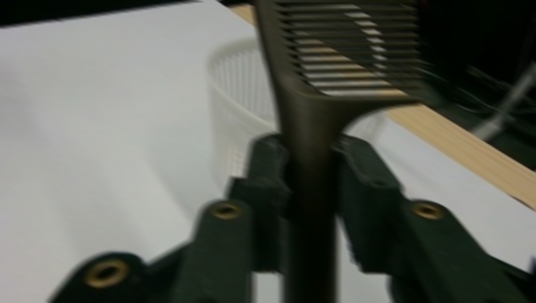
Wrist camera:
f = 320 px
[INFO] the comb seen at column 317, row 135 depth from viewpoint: 8.0 centimetres.
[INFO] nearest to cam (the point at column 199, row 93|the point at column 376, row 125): The point at column 376, row 125.
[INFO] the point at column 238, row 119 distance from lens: 20.6 centimetres.
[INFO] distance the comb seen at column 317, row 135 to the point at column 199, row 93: 30.6 centimetres.
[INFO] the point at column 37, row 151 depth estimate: 28.6 centimetres.
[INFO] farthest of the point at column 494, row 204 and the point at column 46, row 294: The point at column 494, row 204.
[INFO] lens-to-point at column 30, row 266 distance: 21.5 centimetres.
